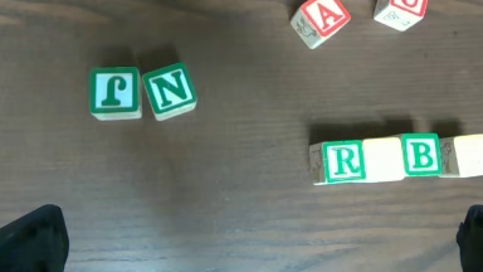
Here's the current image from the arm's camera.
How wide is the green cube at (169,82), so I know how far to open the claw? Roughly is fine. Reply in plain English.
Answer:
I'd put it at 0.03 m.
